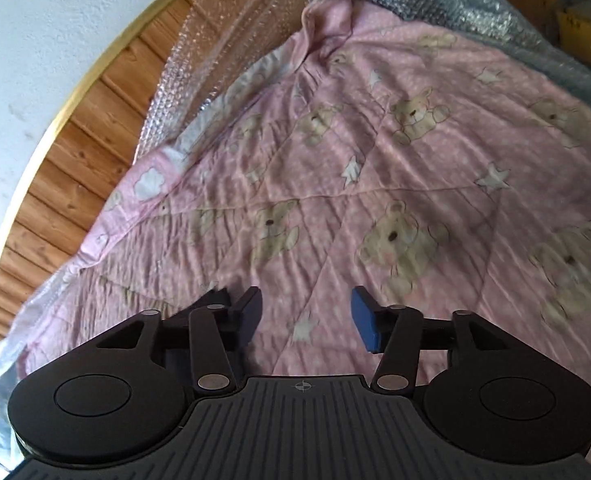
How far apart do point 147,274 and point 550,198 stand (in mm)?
412

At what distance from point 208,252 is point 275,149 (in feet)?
0.412

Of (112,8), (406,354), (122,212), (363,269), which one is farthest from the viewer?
(122,212)

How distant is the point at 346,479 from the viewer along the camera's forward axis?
0.037m

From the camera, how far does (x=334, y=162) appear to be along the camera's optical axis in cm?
24.8

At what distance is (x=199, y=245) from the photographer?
0.308m

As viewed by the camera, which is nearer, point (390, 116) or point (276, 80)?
point (390, 116)

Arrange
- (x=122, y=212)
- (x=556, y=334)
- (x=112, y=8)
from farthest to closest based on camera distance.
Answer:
1. (x=122, y=212)
2. (x=112, y=8)
3. (x=556, y=334)

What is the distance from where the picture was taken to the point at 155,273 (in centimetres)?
34.3

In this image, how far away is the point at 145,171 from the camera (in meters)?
0.396

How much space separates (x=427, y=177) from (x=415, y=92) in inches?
3.85

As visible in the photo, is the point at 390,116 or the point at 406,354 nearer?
the point at 406,354

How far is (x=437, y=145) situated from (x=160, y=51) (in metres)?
0.391

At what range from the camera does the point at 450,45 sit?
232 millimetres

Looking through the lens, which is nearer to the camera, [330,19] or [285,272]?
[285,272]

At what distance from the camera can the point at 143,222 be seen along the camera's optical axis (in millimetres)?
418

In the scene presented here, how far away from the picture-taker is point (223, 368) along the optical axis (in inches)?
2.50

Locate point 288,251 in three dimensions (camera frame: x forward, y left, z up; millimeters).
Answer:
(233, 5, -9)

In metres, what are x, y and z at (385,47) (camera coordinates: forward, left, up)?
(0.288, -0.101, 0.220)

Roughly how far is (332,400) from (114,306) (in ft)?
1.397

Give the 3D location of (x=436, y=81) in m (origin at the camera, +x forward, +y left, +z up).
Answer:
(0.223, -0.124, 0.141)

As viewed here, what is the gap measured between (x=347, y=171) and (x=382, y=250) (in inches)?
3.07

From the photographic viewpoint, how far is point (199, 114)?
1.268 ft
